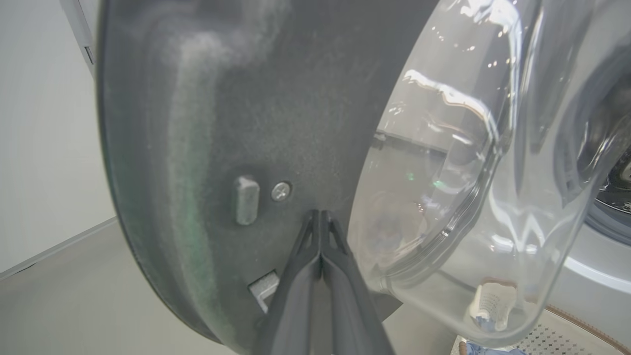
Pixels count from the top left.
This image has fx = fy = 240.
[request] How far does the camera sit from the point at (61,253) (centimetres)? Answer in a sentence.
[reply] Relative to the camera, the point at (61,253) sits at a depth of 65.1 centimeters.
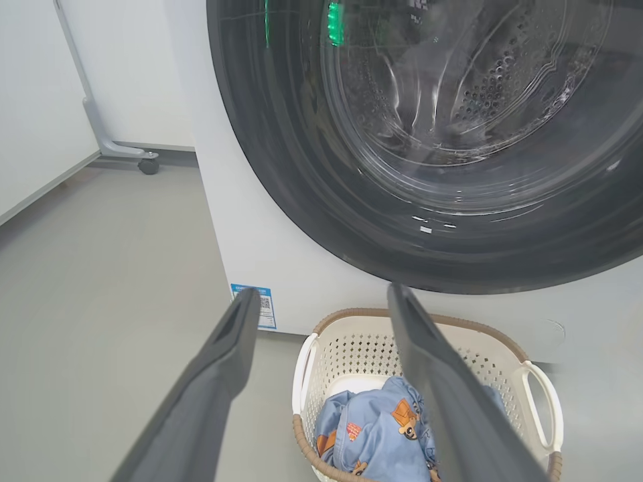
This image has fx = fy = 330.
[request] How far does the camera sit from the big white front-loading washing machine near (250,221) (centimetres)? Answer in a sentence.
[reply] Relative to the camera, the big white front-loading washing machine near (250,221) sits at a depth of 43.7 centimeters.
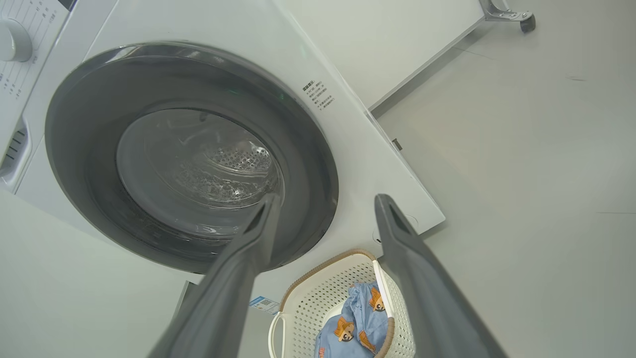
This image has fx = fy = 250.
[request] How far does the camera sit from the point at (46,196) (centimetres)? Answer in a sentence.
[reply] Relative to the camera, the point at (46,196) sits at a depth of 41.4 centimeters.
